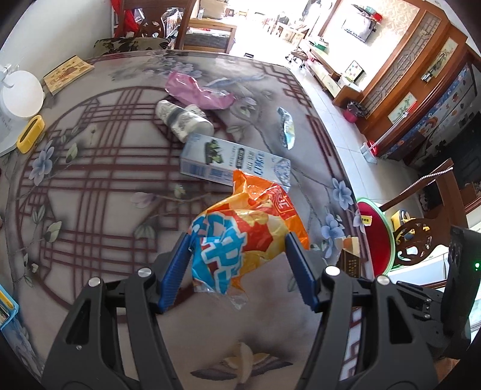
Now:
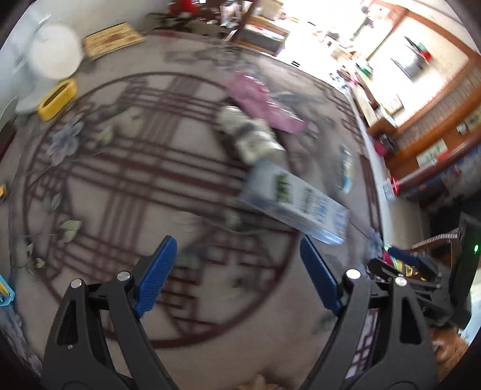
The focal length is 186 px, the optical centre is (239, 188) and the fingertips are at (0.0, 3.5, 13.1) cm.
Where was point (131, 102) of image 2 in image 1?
[89, 120]
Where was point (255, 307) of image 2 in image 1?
[214, 266]
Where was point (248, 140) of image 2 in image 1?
[178, 122]
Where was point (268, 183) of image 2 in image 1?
[200, 151]
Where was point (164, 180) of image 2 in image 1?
[120, 172]
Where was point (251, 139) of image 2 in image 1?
[179, 120]
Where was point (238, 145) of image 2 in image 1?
[173, 129]
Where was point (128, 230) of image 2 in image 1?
[96, 218]
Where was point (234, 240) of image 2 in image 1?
[182, 207]
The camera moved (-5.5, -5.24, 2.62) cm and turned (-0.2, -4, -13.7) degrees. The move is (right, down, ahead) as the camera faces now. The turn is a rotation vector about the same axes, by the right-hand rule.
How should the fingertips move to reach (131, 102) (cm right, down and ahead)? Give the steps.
In image 1: (89, 120)
Lens distortion: too large to triangulate
Depth ≈ 23.8 cm
Right of the camera ≈ -17.4 cm
Down from the camera ≈ -13.9 cm
Offset = (right, down, depth) - fingertips = (-17.4, -13.9, 23.8) - (0.0, 3.5, 13.1) = (-17.4, -17.4, 10.7) cm
Is that point where the fingertips would close? no
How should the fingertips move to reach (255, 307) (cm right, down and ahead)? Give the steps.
In image 1: (214, 266)
Lens distortion: too large to triangulate
Depth ≈ 18.2 cm
Right of the camera ≈ 1.8 cm
Down from the camera ≈ 13.9 cm
Offset = (right, down, depth) - fingertips = (1.8, 13.9, 18.2) - (0.0, 3.5, 13.1) = (1.8, 10.4, 5.1) cm
Is that point where the fingertips would close? no
